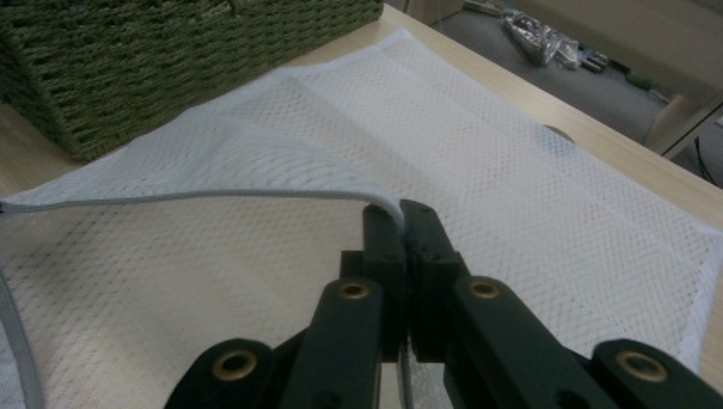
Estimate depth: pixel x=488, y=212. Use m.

0.293

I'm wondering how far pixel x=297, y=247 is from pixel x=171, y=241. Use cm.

7.7

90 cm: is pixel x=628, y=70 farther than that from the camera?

Yes.

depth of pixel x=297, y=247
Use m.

0.243

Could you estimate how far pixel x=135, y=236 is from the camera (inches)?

8.9

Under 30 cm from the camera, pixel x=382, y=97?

No.

